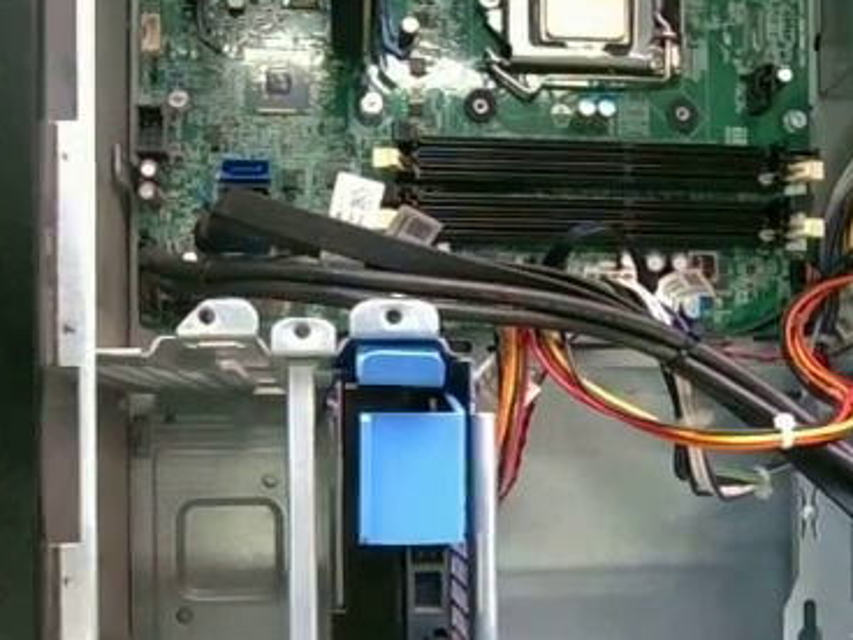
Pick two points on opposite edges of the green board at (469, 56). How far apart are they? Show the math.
Physical size ≈ 24.2 cm
Edge pixels: (140, 56), (807, 56)
Size in pixels = 807 - 140 = 667 px
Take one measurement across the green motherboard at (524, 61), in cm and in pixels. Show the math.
Physical size ≈ 24.3 cm
Edge pixels: (137, 61), (807, 61)
Size in pixels = 807 - 137 = 670 px
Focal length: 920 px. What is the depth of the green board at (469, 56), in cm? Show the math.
Distance from the camera = focal length × physical size / size in pixels = 920 × 24.2 / 667 = 33.4 cm
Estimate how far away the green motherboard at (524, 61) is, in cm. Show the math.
Distance from the camera = focal length × physical size / size in pixels = 920 × 24.3 / 670 = 33.4 cm
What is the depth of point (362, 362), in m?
0.176
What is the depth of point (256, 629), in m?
0.327
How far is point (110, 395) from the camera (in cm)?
29.1
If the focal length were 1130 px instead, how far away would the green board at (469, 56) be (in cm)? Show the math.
Distance from the camera = focal length × physical size / size in pixels = 1130 × 24.2 / 667 = 41.0 cm
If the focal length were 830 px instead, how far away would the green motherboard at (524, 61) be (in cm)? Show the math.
Distance from the camera = focal length × physical size / size in pixels = 830 × 24.3 / 670 = 30.1 cm
